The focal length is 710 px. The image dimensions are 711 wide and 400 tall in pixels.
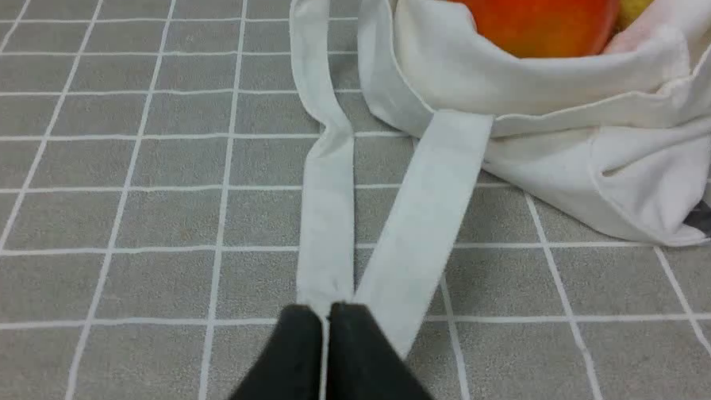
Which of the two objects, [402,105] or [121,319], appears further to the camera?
[402,105]

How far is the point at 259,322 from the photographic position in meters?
0.279

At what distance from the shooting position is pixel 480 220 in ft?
1.065

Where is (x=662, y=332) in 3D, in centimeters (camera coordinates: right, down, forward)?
(11.7, 5.1, 28.6)

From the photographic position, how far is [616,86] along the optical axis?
304 mm

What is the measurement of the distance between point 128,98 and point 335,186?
13.2 cm

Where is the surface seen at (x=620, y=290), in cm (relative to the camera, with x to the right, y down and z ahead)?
(10.7, 3.6, 30.0)

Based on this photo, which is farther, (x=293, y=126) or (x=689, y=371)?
(x=293, y=126)

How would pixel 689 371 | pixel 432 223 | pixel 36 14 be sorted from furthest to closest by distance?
pixel 36 14 > pixel 689 371 > pixel 432 223

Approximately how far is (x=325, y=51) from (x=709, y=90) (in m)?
0.177

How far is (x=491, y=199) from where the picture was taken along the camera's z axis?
1.099 feet

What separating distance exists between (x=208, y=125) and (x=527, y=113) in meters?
0.159

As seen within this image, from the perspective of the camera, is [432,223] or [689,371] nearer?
[432,223]

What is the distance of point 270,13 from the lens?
0.449m

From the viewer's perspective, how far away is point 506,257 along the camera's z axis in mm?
310

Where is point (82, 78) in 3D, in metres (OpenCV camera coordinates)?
(-0.153, -0.068, 0.391)

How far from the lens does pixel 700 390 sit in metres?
0.268

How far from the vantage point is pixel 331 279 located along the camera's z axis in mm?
292

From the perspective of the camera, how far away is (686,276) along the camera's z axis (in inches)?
12.05

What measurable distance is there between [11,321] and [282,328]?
0.211 meters

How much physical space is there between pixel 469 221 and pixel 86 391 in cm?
17.3

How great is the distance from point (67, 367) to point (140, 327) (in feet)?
0.098

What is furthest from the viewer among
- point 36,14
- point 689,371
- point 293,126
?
point 36,14
